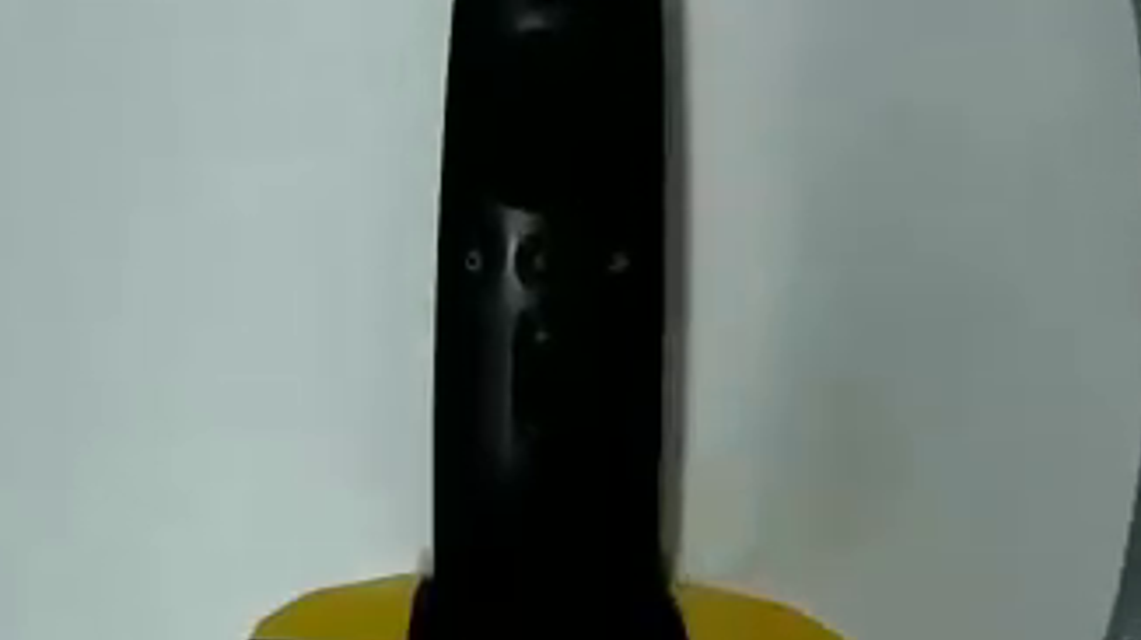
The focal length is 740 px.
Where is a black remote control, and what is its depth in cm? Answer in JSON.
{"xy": [547, 606], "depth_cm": 10.1}
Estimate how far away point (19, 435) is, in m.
0.13
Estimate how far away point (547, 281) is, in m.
0.11
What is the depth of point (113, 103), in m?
0.14
